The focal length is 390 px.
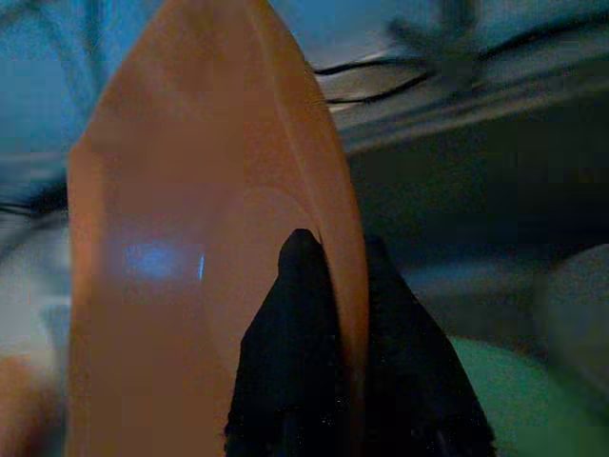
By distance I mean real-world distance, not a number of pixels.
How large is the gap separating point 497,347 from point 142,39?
32.6 cm

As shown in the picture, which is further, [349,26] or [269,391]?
[349,26]

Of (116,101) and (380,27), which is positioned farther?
(380,27)

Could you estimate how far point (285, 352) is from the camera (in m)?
0.06

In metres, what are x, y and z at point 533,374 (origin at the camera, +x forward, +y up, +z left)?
(0.277, -0.114, -0.174)

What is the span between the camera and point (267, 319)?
6.6cm

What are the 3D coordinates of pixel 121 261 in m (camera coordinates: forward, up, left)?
(0.202, -0.021, 0.095)

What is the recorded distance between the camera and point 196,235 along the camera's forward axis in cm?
18.3

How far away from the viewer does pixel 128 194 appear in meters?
0.20

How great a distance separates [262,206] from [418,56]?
0.697 ft

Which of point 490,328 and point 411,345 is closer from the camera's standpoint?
point 411,345

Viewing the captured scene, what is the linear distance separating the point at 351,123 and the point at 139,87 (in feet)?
0.77

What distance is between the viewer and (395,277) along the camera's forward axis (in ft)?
0.23

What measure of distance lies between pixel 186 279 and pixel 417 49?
0.23 meters

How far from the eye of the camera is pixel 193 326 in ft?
0.59

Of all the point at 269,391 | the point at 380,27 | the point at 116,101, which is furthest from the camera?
the point at 380,27

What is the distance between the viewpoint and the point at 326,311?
0.07 meters

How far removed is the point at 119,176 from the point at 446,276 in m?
0.30

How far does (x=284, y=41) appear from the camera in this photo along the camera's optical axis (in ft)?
0.27

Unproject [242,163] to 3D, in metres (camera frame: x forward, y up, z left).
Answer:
(0.153, 0.023, 0.023)

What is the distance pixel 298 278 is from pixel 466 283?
13.09 inches

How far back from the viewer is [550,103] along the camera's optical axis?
0.901 ft

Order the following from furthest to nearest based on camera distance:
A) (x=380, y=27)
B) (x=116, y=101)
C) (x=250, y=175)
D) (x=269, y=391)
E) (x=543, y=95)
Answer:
1. (x=380, y=27)
2. (x=543, y=95)
3. (x=116, y=101)
4. (x=250, y=175)
5. (x=269, y=391)
